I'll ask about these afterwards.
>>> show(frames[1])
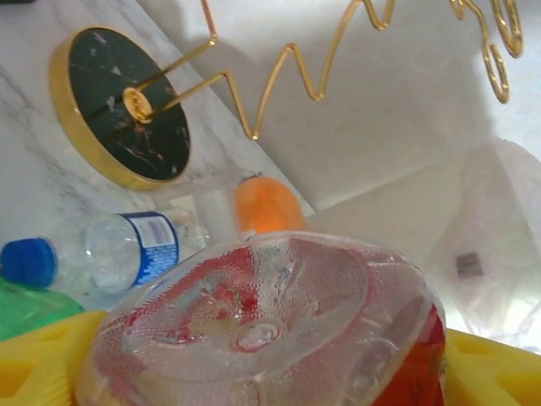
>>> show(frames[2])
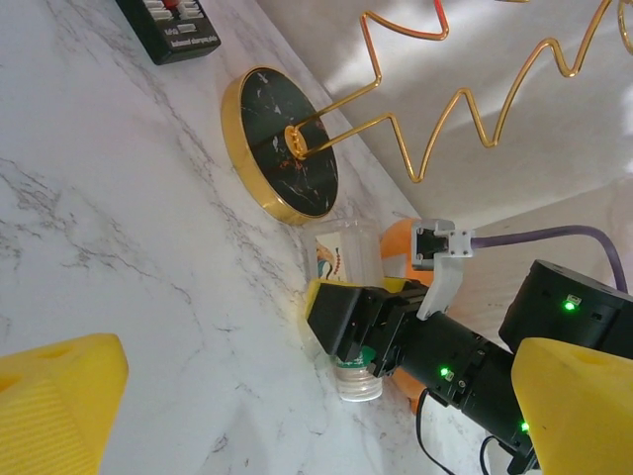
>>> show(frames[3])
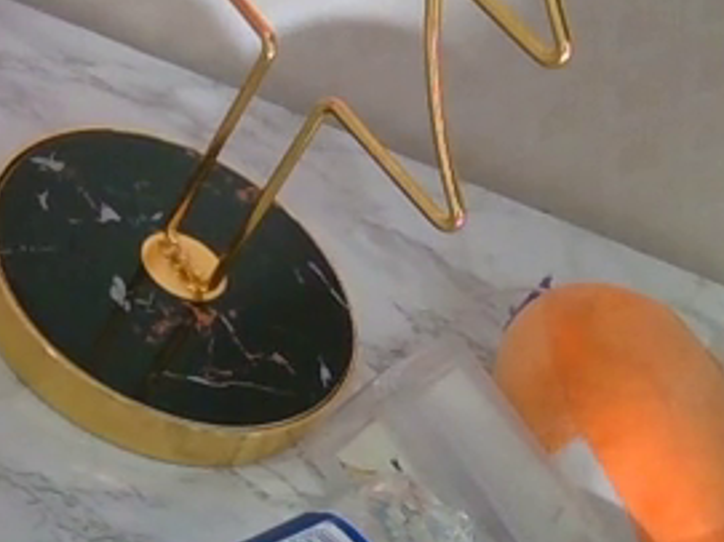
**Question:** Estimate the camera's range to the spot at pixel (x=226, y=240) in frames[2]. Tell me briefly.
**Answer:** 29.2cm, roughly.

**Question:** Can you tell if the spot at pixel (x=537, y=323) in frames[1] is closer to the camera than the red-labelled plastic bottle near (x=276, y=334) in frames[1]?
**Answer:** no

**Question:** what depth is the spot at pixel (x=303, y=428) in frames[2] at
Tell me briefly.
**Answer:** About 30.6cm from the camera.

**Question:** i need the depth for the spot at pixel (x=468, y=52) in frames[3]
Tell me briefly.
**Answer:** 56.8cm, roughly.

